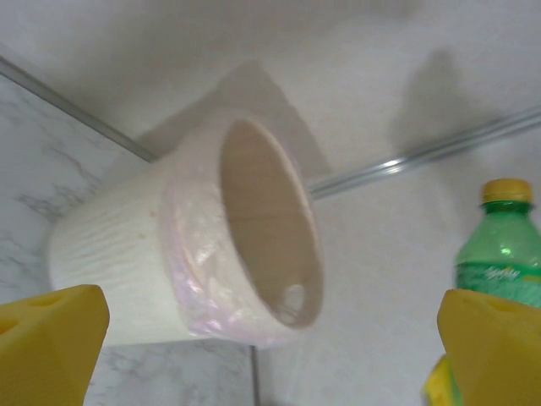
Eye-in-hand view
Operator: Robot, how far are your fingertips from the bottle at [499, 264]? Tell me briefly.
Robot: About 17.9 centimeters.
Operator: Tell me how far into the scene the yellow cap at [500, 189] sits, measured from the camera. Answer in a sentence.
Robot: The yellow cap at [500, 189] sits about 22.9 centimeters away.
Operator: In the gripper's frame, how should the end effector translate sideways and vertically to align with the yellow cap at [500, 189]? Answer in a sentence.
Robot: To center the yellow cap at [500, 189] on the tool axis, the gripper moves 15.8 centimeters right and 3.3 centimeters down.
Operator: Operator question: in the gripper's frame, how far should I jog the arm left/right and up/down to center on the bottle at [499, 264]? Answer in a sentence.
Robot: The sideways and vertical offset from the gripper's axis to the bottle at [499, 264] is 14.0 centimeters right and 6.2 centimeters down.
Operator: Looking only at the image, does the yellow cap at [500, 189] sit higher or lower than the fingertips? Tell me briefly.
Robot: The yellow cap at [500, 189] is higher in the image.
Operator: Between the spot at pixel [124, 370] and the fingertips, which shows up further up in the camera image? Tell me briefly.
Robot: The fingertips are further up in the camera image.
